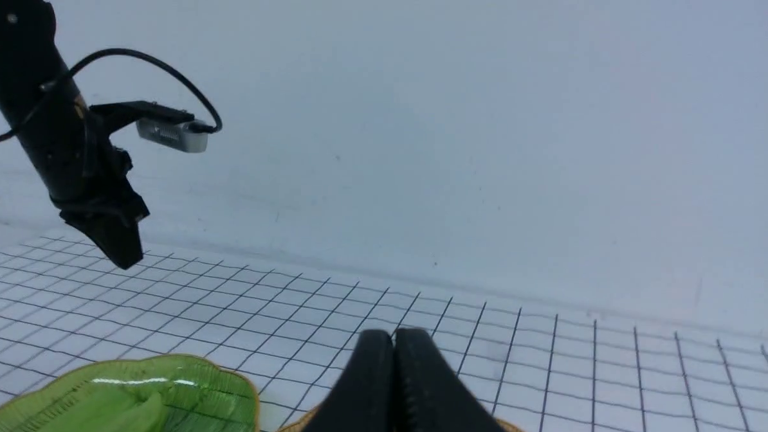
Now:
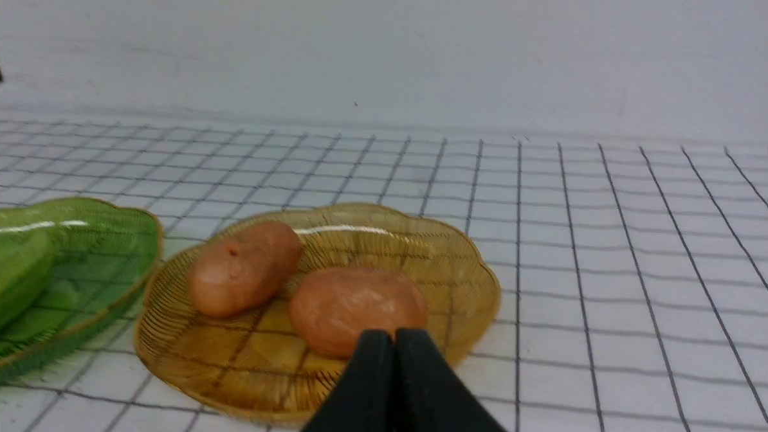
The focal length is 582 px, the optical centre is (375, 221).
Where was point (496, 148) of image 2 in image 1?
[571, 326]
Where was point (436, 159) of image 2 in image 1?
[511, 334]
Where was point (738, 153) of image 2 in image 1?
out of view
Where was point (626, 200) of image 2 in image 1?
[701, 409]
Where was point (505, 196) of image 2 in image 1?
[579, 389]
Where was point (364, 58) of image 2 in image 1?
[448, 228]
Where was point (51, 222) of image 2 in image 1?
[163, 379]
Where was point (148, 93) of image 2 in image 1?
[250, 236]
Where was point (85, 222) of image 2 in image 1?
[191, 382]
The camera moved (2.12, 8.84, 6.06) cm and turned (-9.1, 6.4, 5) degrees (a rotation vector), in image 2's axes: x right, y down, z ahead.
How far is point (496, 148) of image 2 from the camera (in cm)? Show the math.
Match in image 1: (571, 326)
Lens distortion: small
With the camera's turn undone = (571, 326) rotated by (9.1, -6.4, -5) degrees = (503, 217)
Parallax in y = 217 − 148 = 69 px
Pixels from centre = 217 − 221 = -4 px
Depth = (focal length × move down − pixels from centre × move ahead) ÷ parallax = (582 × 8.84 − (-4) × 6.06) ÷ 69 = (5144.88 − (-24.24)) ÷ 69 = 5169.12 ÷ 69 = 74.9 cm
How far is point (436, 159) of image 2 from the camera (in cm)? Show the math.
Match in image 1: (511, 334)
Lens distortion: small
With the camera's turn undone = (511, 334) rotated by (9.1, -6.4, -5) degrees = (447, 230)
Parallax in y = 230 − 159 = 71 px
Pixels from centre = 230 − 221 = 9 px
Depth = (focal length × move down − pixels from centre × move ahead) ÷ parallax = (582 × 8.84 − 9 × 6.06) ÷ 71 = (5144.88 − 54.54) ÷ 71 = 5090.34 ÷ 71 = 71.7 cm
